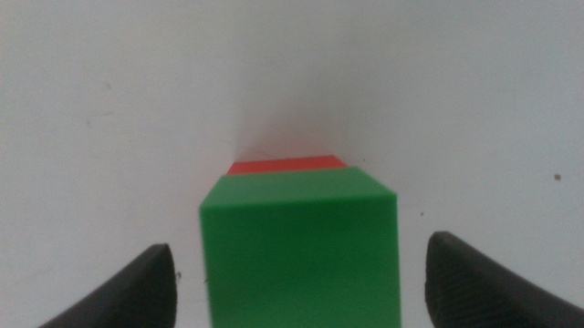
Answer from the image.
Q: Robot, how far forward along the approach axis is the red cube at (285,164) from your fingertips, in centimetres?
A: 7.2 cm
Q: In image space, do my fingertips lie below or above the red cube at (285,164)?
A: Below
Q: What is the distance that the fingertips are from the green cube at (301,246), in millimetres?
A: 7 mm
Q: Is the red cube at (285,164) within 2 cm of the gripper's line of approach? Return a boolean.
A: True
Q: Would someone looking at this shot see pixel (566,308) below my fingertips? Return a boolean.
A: True
